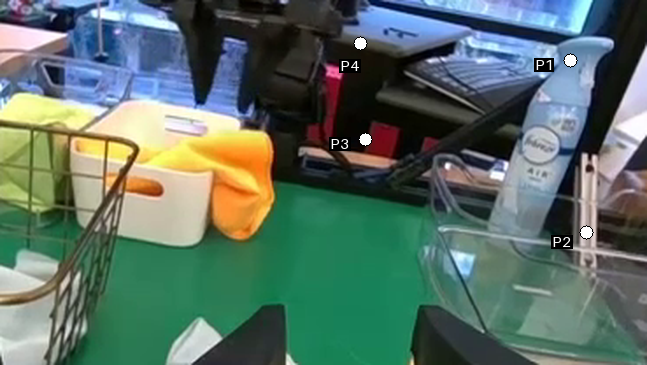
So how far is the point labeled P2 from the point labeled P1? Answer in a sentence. The segment joining the point labeled P2 and the point labeled P1 has a length of 7.9 inches.
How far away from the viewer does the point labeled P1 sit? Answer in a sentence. The photo places the point labeled P1 at a depth of 24.0 inches.
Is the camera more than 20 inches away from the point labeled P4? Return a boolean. true
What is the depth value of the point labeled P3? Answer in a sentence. Looking through the camera, the point labeled P3 is about 43.3 inches away.
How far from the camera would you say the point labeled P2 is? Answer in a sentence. Along the camera's viewing axis, the point labeled P2 is 26.7 inches out.
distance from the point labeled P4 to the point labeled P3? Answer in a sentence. Measured point to point, the point labeled P4 and the point labeled P3 are 7.0 inches apart.
